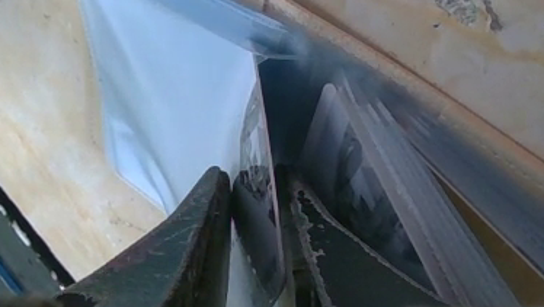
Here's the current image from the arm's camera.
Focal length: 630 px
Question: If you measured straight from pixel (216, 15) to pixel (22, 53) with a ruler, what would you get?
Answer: Approx. 12.6 cm

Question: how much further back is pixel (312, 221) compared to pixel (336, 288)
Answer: Approx. 2.6 cm

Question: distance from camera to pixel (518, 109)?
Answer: Approx. 11.2 cm

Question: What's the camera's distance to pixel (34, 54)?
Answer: Approx. 22.6 cm

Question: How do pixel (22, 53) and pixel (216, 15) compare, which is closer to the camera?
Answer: Pixel (216, 15)

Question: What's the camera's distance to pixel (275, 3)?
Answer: Approx. 13.1 cm

